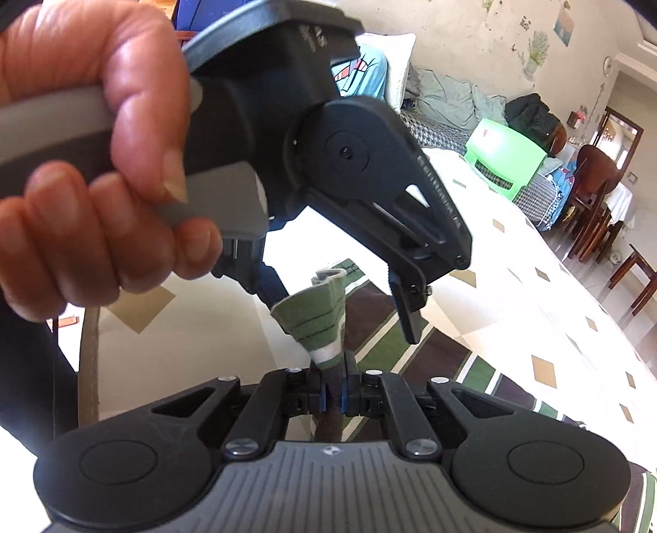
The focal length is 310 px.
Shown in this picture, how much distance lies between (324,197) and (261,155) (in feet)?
0.111

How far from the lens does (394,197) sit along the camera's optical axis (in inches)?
4.80

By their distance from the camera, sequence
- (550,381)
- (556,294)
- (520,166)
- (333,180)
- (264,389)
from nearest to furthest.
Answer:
1. (264,389)
2. (333,180)
3. (550,381)
4. (556,294)
5. (520,166)

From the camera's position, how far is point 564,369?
25.6 centimetres

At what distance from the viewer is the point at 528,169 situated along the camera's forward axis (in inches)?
31.13

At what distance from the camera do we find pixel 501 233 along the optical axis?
0.633 meters

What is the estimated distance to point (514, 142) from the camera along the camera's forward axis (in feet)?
2.665

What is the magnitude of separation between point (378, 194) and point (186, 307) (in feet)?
0.465

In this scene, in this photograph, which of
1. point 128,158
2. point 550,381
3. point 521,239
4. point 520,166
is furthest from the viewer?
point 520,166

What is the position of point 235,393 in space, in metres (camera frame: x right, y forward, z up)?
(-0.028, 0.085, -0.032)

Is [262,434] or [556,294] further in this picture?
[556,294]

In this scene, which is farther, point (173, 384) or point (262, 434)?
point (173, 384)

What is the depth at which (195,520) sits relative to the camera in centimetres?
3.5

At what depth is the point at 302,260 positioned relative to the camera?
0.258 meters

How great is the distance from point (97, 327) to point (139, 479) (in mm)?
156

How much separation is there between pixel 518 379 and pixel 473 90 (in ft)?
6.081

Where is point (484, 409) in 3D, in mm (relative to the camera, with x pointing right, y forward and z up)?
(44, 74, -35)

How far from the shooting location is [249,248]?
0.176 meters

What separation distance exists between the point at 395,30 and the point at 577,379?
65.55 inches

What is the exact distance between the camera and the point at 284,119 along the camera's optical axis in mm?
105

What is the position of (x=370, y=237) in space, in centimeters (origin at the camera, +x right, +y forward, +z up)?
(1.9, 14.1, 2.3)

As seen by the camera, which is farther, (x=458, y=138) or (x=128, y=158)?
(x=458, y=138)

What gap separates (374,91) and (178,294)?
2.645 feet
